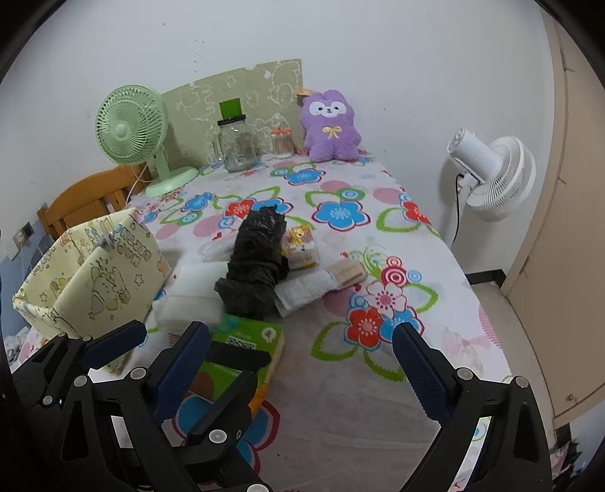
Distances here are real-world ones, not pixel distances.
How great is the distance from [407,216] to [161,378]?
0.331 meters

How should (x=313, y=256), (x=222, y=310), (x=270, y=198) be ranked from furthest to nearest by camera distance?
1. (x=270, y=198)
2. (x=313, y=256)
3. (x=222, y=310)

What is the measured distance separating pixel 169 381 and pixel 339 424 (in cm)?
11.5

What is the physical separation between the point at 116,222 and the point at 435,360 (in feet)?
1.054

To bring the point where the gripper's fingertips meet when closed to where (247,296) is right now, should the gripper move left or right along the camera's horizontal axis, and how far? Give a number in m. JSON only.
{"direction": "left", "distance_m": 0.043}

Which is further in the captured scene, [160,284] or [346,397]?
[160,284]

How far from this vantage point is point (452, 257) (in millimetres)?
232

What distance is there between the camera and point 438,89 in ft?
1.568

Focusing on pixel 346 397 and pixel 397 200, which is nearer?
pixel 346 397

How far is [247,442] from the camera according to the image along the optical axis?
0.395 feet

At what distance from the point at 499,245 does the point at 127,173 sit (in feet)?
5.435

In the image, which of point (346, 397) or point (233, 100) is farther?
point (233, 100)

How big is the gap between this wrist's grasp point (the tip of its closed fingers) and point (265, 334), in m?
0.047

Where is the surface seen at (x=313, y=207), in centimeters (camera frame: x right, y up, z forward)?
(2.0, 7.9, 34.8)

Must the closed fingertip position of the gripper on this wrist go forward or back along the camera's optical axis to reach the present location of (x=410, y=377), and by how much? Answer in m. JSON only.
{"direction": "back", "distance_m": 0.042}

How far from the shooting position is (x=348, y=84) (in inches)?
20.06

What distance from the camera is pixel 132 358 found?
17.3cm

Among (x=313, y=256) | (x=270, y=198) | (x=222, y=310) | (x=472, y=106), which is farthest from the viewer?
(x=472, y=106)

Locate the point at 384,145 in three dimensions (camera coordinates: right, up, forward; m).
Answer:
(0.259, 0.349, 0.623)

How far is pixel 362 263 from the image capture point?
0.735 ft

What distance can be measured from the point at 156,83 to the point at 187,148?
265 mm

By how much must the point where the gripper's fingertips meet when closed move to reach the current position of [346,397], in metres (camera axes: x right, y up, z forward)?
(0.031, -0.061, 0.012)

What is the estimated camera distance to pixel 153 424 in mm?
45

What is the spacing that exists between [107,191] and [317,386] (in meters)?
0.987

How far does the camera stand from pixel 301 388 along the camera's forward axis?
151 mm

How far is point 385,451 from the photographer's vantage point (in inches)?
4.14

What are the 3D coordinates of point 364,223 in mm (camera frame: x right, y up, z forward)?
(85, 48, 301)
